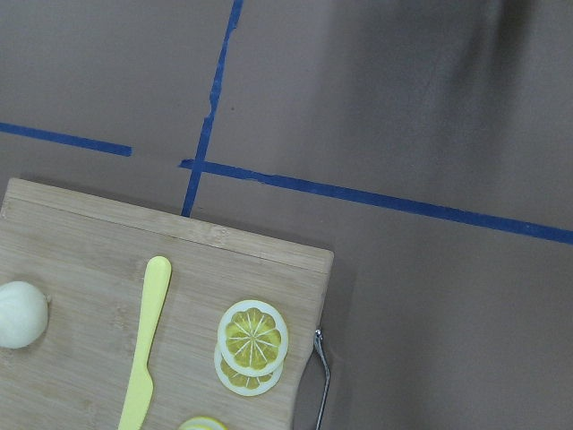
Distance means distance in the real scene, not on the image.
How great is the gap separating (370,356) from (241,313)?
108 millimetres

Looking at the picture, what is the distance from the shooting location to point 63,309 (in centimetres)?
37.9

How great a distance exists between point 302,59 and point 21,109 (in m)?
0.302

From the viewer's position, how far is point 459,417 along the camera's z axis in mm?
311

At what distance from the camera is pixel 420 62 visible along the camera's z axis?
1.125ft

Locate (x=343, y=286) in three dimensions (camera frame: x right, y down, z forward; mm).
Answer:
(46, 60, 339)

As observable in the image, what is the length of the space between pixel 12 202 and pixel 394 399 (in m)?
0.394

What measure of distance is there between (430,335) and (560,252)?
114mm

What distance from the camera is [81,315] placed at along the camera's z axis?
0.373 m

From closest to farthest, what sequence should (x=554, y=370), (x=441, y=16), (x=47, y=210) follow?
(x=554, y=370) < (x=441, y=16) < (x=47, y=210)

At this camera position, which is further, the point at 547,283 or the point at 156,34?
the point at 156,34

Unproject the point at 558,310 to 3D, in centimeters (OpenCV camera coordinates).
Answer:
(19.9, 7.1, 30.3)

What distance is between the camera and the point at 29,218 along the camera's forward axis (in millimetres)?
399

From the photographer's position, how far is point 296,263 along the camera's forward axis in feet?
1.095

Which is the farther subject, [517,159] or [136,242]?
[136,242]

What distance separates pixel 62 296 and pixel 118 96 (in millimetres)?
199

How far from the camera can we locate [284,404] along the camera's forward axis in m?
0.324

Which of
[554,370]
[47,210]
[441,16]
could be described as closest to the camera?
[554,370]

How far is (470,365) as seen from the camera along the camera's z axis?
313mm

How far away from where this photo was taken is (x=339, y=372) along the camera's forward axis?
33.3 centimetres

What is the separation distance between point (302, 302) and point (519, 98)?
23.3 cm

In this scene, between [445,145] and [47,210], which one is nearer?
[445,145]

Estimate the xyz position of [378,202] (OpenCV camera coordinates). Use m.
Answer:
(0.074, -0.009, 0.340)
